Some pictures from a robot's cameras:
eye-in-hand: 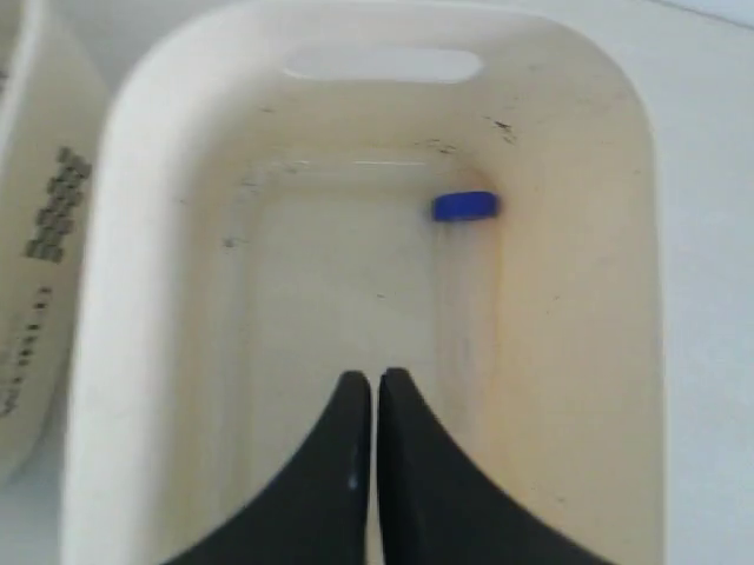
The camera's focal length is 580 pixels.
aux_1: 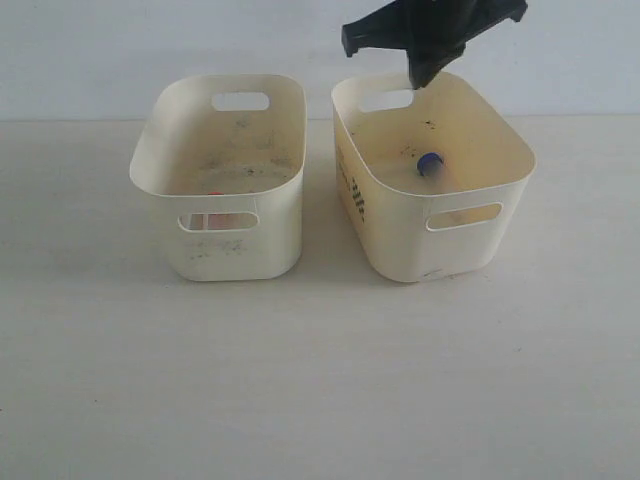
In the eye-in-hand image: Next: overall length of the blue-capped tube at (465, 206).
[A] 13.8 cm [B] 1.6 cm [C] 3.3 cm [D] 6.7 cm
[A]
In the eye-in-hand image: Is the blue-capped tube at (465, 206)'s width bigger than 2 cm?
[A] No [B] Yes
[B]
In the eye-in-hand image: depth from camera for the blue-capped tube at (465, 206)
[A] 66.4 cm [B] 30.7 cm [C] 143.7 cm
[B]
